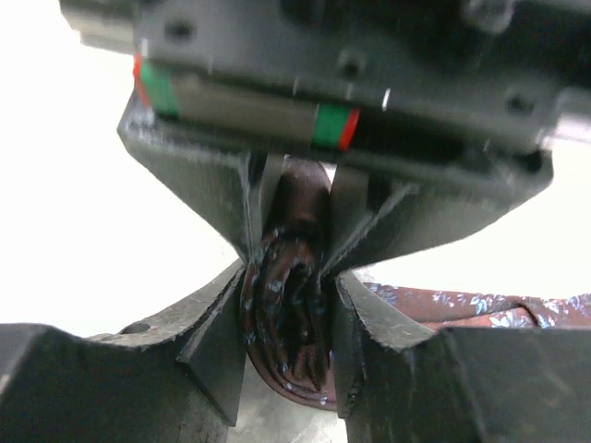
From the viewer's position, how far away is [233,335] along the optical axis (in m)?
0.101

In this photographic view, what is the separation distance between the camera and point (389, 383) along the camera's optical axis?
0.163 ft

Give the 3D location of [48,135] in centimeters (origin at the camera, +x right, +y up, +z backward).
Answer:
(-10.9, 3.6, -15.5)

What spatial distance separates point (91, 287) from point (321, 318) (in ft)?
0.286

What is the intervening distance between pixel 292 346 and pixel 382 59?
0.100 metres

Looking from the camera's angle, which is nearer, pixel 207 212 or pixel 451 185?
pixel 451 185

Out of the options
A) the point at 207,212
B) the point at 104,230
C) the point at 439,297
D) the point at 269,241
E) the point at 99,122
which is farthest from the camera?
the point at 439,297

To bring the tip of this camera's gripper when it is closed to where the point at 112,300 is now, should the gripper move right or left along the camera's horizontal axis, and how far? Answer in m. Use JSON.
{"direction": "left", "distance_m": 0.066}

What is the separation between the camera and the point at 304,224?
0.366 feet

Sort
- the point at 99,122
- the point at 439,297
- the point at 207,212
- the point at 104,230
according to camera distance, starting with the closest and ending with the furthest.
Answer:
the point at 207,212, the point at 104,230, the point at 99,122, the point at 439,297

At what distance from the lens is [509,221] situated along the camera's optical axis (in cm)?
25.1

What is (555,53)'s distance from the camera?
0.044 m

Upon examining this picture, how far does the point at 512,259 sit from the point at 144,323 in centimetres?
23.0

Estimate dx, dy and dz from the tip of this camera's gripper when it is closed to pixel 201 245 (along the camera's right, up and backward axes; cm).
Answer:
(-3.9, 0.7, -0.9)

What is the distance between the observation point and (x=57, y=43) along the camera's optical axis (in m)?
0.177

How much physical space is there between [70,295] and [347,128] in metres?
0.130

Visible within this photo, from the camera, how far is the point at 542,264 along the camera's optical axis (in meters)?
0.243

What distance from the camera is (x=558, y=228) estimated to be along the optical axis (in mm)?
270

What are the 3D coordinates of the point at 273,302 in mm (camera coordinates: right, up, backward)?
(-9, -25, -109)

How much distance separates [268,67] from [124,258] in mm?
128

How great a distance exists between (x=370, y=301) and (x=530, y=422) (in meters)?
0.068

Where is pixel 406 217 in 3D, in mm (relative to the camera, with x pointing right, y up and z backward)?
(19, 0, -65)

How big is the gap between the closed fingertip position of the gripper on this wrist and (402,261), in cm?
7.7

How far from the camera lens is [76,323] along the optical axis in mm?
128

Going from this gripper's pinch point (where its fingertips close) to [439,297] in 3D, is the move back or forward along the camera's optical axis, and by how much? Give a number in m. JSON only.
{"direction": "forward", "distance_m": 0.044}

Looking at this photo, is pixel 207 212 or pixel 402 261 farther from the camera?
pixel 402 261

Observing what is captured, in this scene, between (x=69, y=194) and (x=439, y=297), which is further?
(x=439, y=297)
